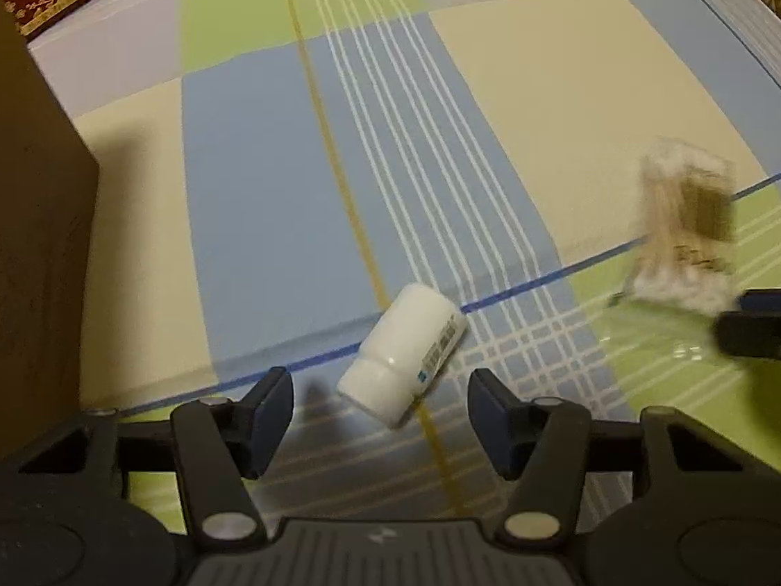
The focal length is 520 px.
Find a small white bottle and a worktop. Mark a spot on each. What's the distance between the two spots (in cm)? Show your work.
Small white bottle: at (402, 356), depth ≈ 16.8 cm
Worktop: at (524, 85), depth ≈ 25.5 cm
Difference in the image plane ≈ 13.9 cm
Depth difference = 25.5 − 16.8 = 8.7 cm
Straight-line distance = √(difference in the image plane² + depth difference²) = √(13.9² + 8.7²) = 16.4 cm
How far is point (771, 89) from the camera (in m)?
0.26
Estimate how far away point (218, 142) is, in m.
0.24
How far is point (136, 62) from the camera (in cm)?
27.2
